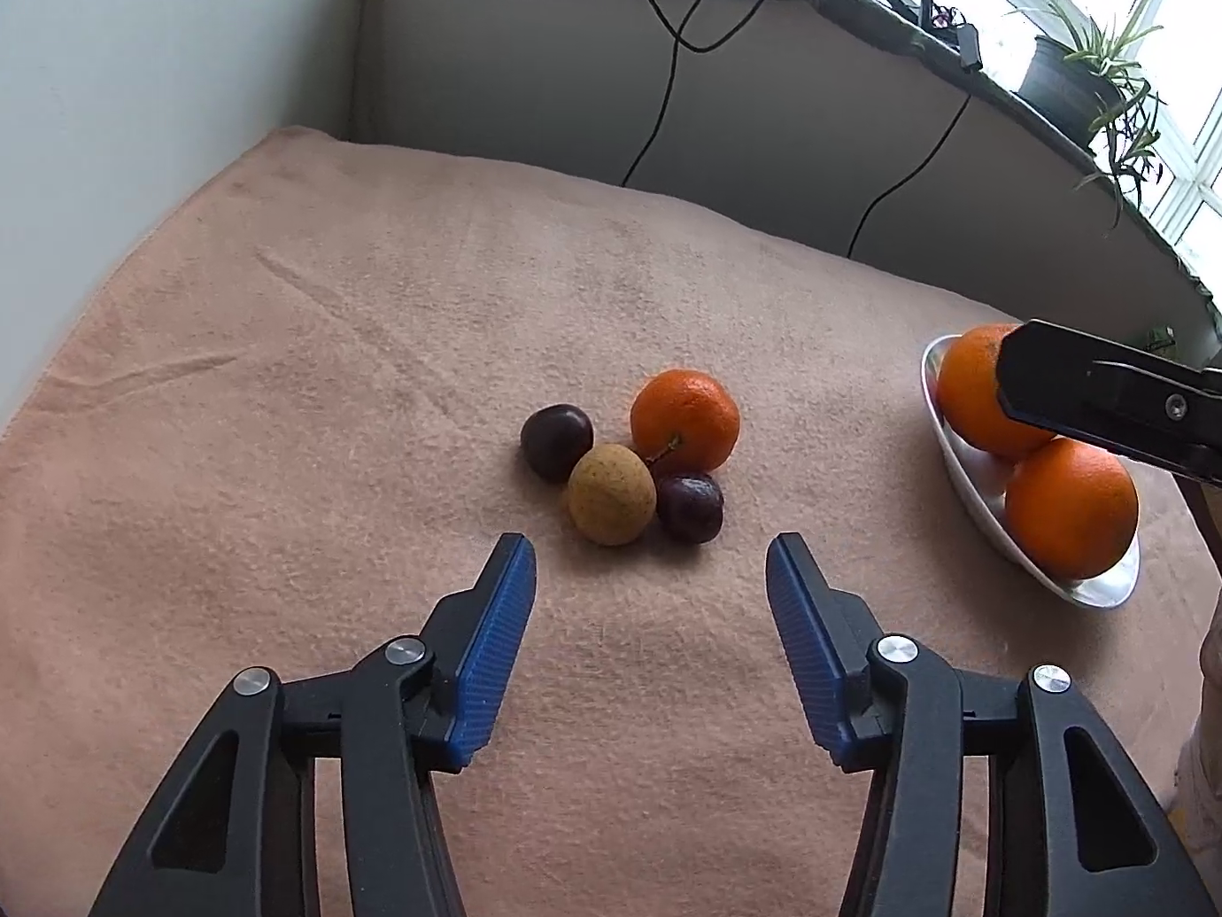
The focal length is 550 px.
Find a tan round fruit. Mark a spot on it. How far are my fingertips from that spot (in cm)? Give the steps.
Where the fingertips would meet: pixel (651, 547), depth ≈ 13.1 cm
Tan round fruit: pixel (612, 493), depth ≈ 15.4 cm
Ahead = object depth − fingertip depth = 15.4 − 13.1 = 2.3 cm
Right of the fingertips ≈ -1.1 cm
Down from the fingertips ≈ -1.0 cm
Distance = √(ahead² + right² + down²) = √(2.3² + (-1.1)² + (-1.0)²) = 2.7 cm
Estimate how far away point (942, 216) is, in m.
0.492
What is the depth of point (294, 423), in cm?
15.0
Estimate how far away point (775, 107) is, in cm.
40.8
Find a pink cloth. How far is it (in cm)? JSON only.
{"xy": [326, 366], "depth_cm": 16.9}
